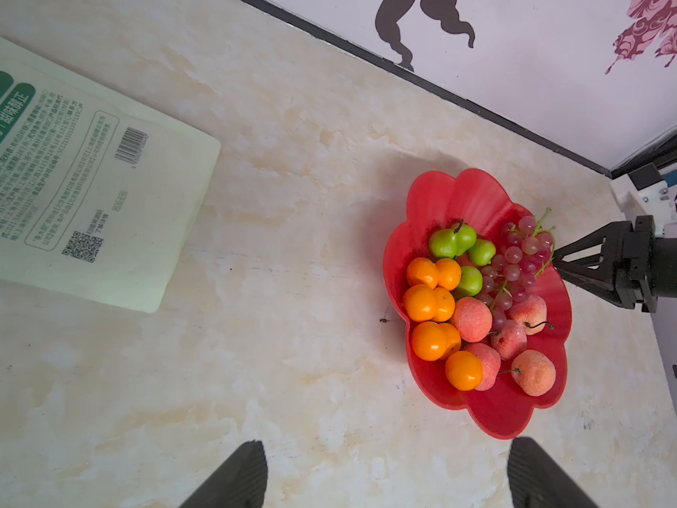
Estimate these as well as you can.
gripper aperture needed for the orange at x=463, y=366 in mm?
32 millimeters or so.
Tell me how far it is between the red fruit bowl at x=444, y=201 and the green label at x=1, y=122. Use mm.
It's about 336 millimeters.
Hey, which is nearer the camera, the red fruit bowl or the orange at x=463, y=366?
The orange is in front.
